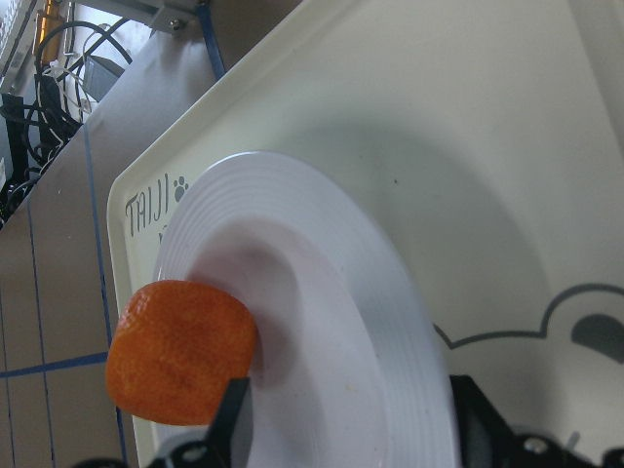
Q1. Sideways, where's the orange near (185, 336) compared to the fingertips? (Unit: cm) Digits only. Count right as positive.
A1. -6.9

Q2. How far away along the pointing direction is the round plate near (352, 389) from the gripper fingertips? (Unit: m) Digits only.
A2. 0.037

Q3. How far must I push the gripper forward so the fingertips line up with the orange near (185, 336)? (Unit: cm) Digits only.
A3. 4.0

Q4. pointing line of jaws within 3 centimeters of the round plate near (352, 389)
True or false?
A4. true

